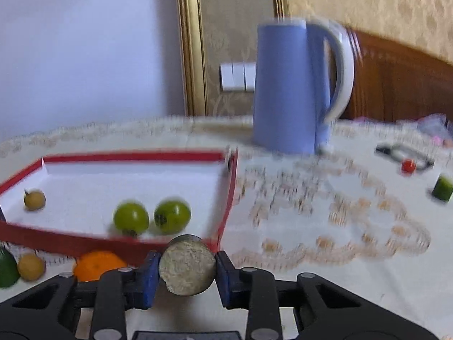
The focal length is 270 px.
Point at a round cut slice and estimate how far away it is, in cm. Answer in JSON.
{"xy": [186, 265], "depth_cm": 12.3}
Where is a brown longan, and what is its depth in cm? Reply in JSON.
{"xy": [34, 200], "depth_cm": 29.4}
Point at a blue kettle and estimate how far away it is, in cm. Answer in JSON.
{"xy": [293, 87], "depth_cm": 37.4}
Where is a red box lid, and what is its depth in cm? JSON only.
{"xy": [82, 239], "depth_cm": 20.7}
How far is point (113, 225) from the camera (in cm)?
27.1
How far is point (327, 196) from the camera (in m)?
0.290
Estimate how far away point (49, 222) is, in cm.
28.1
